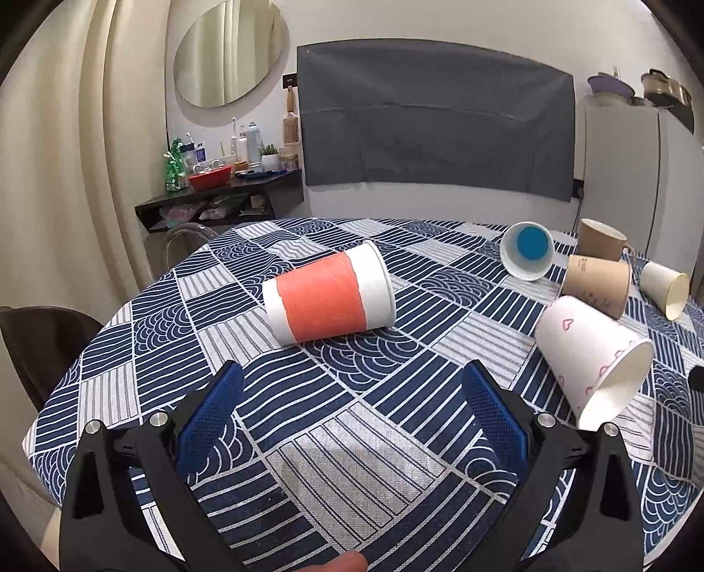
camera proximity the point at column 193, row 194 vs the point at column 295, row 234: the point at column 295, row 234
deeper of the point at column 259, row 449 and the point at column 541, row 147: the point at column 541, row 147
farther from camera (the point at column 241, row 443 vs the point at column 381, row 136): the point at column 381, row 136
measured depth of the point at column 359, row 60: 75.0 cm
